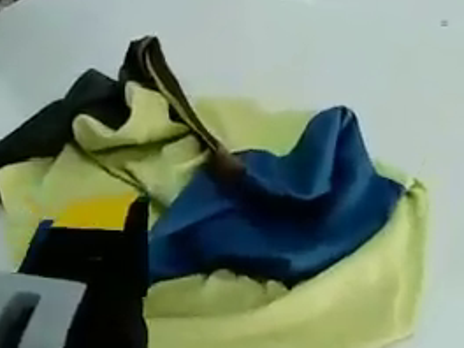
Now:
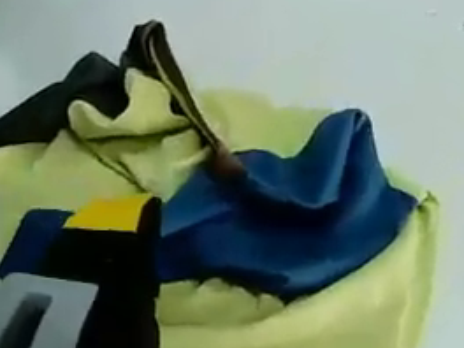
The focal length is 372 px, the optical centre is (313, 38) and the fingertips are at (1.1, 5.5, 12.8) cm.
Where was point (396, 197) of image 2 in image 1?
[384, 185]
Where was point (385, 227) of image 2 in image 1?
[376, 213]
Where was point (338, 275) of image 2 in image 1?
[333, 259]
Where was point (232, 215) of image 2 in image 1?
[234, 211]
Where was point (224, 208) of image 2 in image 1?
[225, 205]
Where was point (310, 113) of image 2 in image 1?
[301, 114]
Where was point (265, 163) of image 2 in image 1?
[261, 161]
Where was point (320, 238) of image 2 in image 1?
[316, 226]
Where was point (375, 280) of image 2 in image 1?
[369, 262]
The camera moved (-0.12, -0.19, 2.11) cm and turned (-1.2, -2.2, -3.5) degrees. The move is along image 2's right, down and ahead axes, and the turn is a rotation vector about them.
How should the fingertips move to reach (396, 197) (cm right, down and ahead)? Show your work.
Same point in image 1: (384, 185)
Lens distortion: too large to triangulate
Depth by eye ~ 22.4 cm
Right of the camera ~ 5.4 cm
Down from the camera ~ 10.5 cm
Offset = (right, down, depth) - fingertips = (5.4, 10.5, 22.4) - (1.1, 5.5, 12.8) = (4.3, 5.0, 9.6) cm
If I closed now, would that point be between the fingertips? no
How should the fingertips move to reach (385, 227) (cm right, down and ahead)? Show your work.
Same point in image 1: (376, 213)
Lens distortion: too large to triangulate
Depth by eye ~ 20.5 cm
Right of the camera ~ 4.5 cm
Down from the camera ~ 11.7 cm
Offset = (right, down, depth) - fingertips = (4.5, 11.7, 20.5) - (1.1, 5.5, 12.8) = (3.4, 6.2, 7.7) cm
If I closed now, would that point be between the fingertips? no
